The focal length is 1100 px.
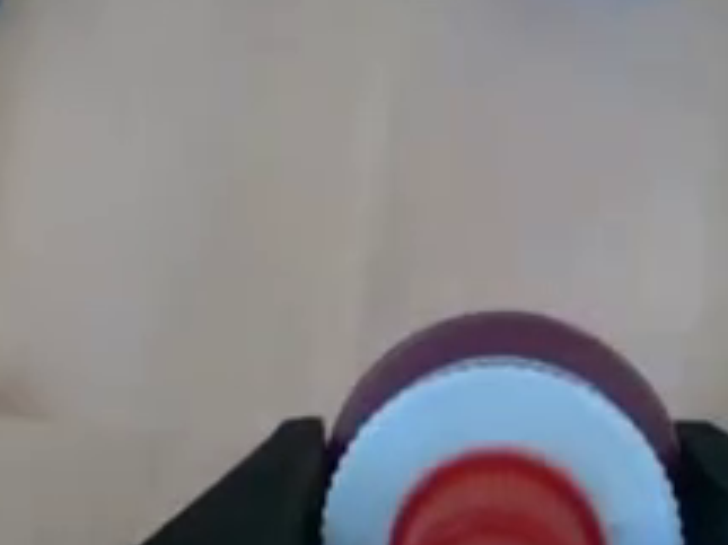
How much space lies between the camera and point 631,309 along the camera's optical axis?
0.990 feet

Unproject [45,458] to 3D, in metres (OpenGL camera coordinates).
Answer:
(-0.082, -0.048, -0.290)

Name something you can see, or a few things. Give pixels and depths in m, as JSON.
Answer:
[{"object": "red-capped bottle", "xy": [489, 543], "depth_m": 0.077}]

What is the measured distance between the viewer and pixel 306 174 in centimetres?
29.2

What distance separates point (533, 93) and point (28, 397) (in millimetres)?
155

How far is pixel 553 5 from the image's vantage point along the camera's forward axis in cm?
29.5

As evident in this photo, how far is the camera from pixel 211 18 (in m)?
0.287

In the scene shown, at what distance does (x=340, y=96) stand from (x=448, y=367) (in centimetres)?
20.9

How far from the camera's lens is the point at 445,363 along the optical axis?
0.093m

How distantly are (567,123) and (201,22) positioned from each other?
100mm

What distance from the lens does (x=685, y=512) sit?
3.69 inches

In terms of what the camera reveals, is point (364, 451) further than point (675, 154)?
No

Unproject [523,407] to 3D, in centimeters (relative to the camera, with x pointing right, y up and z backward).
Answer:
(1.2, -1.0, -8.2)

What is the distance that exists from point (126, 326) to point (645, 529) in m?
0.225

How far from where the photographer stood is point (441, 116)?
0.965 ft

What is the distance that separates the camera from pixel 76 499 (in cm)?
29.1

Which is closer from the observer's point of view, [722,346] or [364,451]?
[364,451]

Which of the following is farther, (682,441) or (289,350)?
(289,350)
